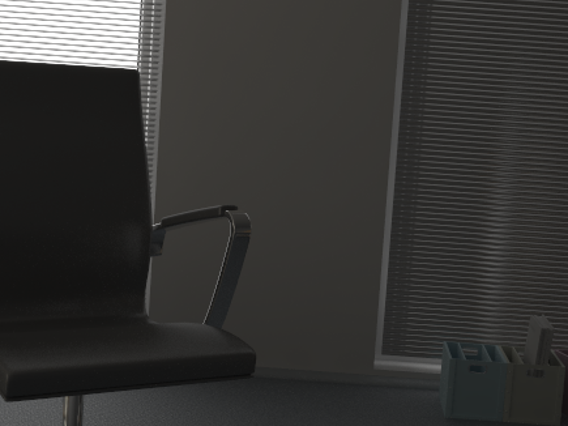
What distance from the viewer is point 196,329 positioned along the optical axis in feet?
7.52

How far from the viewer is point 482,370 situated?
3.86 metres

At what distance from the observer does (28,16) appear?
13.7 feet

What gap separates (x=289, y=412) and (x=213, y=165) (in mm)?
901

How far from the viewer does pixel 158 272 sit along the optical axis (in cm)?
406

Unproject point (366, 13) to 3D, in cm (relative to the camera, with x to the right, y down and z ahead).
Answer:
(28, -68, 392)

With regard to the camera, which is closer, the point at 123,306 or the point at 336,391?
the point at 123,306

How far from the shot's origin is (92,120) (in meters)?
2.57

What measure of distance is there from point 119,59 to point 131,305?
1.63 meters

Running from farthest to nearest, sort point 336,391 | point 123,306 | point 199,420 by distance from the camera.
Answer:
point 336,391
point 199,420
point 123,306

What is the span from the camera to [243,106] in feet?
13.0

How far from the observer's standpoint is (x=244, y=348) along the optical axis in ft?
7.25

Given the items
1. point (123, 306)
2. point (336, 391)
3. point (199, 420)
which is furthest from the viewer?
point (336, 391)

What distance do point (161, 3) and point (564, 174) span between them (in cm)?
154

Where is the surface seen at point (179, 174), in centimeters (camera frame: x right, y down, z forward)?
(-36, -13, 402)

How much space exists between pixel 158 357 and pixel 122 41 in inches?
88.8

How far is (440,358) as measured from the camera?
4.11m

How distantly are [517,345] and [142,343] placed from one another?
88.0 inches

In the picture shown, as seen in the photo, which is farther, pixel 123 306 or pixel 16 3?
pixel 16 3

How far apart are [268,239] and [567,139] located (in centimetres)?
110

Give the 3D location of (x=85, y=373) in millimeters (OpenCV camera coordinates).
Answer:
(-343, 277, 2024)

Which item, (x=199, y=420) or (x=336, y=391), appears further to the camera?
(x=336, y=391)

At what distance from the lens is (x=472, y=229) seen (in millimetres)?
4055
